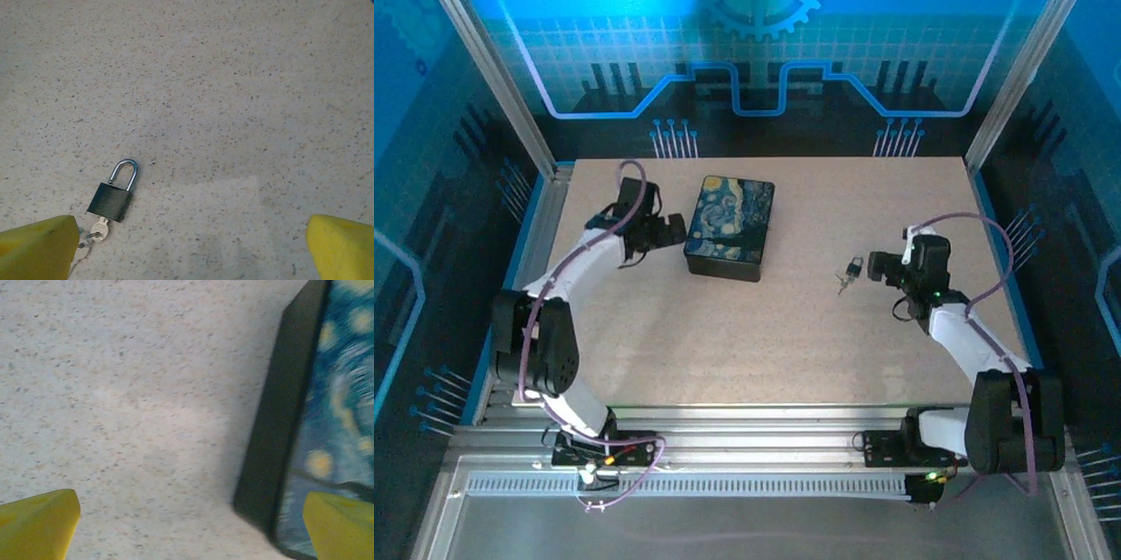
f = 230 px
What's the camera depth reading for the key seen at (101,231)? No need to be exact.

Depth: 201 millimeters.

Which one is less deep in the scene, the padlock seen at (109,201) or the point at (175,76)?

Pretty sure it's the padlock seen at (109,201).

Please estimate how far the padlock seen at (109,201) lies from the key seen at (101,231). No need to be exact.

Around 27 millimeters.

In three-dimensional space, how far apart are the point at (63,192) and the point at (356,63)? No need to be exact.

Approximately 357 millimeters.

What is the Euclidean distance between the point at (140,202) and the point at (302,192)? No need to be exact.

I'd say 150 millimeters.

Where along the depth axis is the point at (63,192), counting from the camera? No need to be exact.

I'd estimate 223 millimeters.

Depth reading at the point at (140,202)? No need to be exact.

Close to 214 millimeters.

